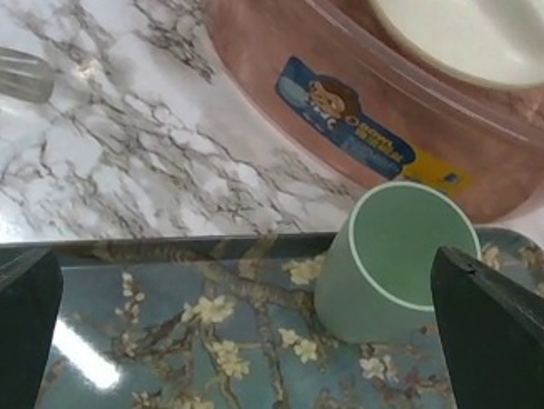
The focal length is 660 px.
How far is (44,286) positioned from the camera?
139 millimetres

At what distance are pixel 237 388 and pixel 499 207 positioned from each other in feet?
0.736

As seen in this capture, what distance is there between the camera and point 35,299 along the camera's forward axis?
0.134 metres

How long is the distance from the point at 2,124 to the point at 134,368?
19.2 cm

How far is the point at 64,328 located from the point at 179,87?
19.9 cm

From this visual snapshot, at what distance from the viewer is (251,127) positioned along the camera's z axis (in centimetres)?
50.0

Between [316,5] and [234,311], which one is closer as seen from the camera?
[316,5]

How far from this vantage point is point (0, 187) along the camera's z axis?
0.430m

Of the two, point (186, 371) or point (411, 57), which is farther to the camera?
point (411, 57)

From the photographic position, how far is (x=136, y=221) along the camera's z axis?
17.52 inches

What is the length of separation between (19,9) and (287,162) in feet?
0.773

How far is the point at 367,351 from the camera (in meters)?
0.441

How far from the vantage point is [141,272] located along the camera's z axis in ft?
1.397

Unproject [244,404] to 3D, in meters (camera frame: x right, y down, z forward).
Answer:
(-0.017, 0.122, 0.405)

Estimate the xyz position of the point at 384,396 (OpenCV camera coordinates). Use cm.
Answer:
(7.3, 12.4, 43.1)

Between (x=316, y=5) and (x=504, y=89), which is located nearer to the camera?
(x=316, y=5)

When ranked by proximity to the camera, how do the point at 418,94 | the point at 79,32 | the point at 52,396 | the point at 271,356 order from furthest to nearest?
the point at 79,32, the point at 271,356, the point at 52,396, the point at 418,94

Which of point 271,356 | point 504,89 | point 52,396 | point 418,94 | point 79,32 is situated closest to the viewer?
point 418,94

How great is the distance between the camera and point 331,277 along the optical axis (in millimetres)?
391

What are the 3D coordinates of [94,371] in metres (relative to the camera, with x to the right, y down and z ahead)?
(-0.106, 0.099, 0.392)

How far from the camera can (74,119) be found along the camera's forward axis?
1.524ft

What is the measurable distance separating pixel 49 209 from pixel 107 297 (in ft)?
0.241

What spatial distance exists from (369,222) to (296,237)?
0.242 feet
